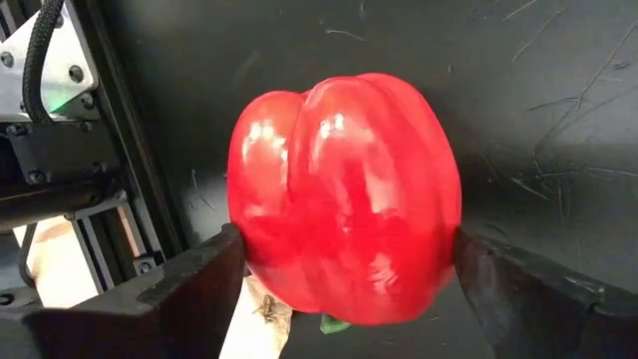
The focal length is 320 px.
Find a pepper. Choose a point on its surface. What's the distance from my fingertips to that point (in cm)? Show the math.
Where the fingertips would meet: pixel (351, 238), depth ≈ 11.0 cm
Pepper: pixel (343, 199), depth ≈ 9.1 cm
Forward = object depth - fingertip depth = 9.1 - 11.0 = -1.9 cm
Right of the fingertips ≈ -0.4 cm
Down from the fingertips ≈ -1.4 cm
Total distance = √(forward² + right² + down²) = √((-1.9)² + (-0.4)² + (-1.4)²) = 2.4 cm
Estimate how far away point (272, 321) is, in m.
0.156
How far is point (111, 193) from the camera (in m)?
0.185
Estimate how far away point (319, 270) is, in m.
0.098
